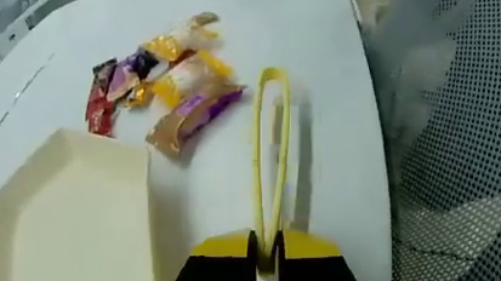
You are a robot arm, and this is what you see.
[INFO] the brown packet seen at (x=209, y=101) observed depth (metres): 0.20
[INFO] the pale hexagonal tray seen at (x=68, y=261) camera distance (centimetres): 13
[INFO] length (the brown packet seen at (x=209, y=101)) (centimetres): 8
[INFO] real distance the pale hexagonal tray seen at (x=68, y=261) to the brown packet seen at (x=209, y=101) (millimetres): 173
